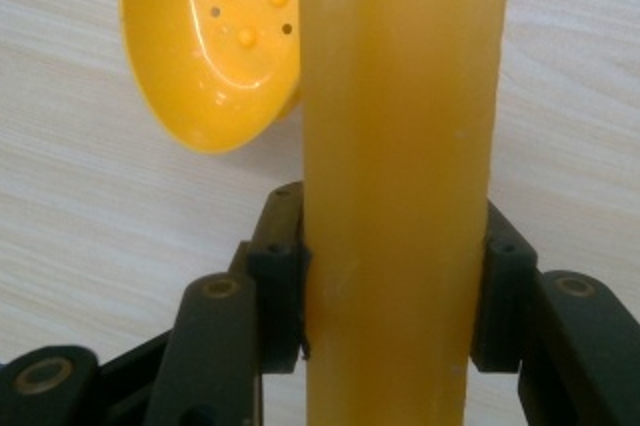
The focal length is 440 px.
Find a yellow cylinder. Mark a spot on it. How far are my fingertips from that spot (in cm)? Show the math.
Where the fingertips would meet: at (367, 211), depth: about 11.2 cm
Yellow cylinder: at (403, 5), depth: about 6.3 cm
Forward = object depth - fingertip depth = 6.3 - 11.2 = -4.9 cm
Right of the fingertips: about 0.1 cm
Down from the fingertips: about -3.3 cm
Total distance = sqrt(forward^2 + right^2 + down^2) = sqrt((-4.9)^2 + 0.1^2 + (-3.3)^2) = 5.9 cm
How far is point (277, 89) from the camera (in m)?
0.178
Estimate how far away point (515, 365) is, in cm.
7.9
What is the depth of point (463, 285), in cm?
7.6
